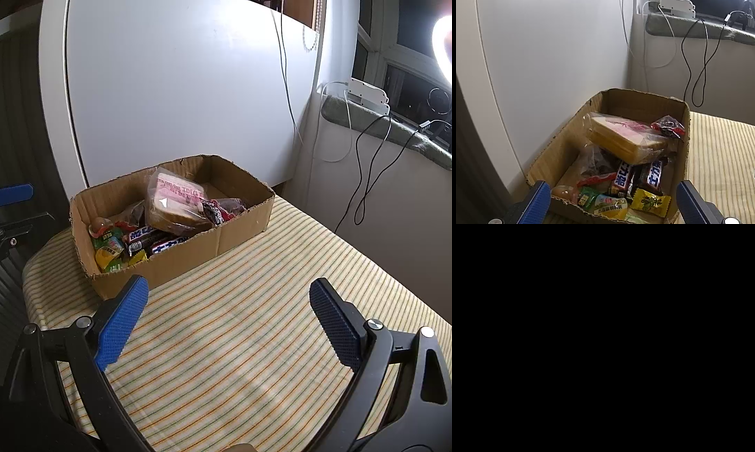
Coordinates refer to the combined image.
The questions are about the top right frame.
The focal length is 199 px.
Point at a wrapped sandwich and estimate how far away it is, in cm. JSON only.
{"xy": [627, 138], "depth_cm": 25.5}
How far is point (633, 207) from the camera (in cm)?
23.5
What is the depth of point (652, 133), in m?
0.290
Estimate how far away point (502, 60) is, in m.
0.181
